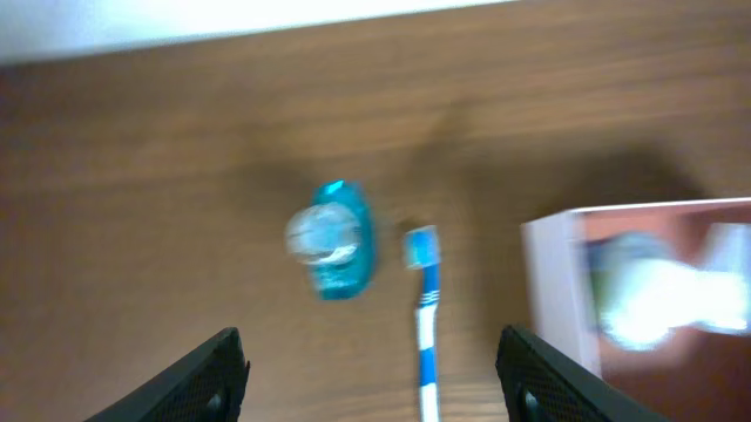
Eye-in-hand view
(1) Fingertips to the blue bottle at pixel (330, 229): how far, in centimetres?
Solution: 11.2 centimetres.
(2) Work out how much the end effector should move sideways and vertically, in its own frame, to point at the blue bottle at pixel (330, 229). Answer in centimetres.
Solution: Left: 2.4 centimetres, then down: 2.5 centimetres.
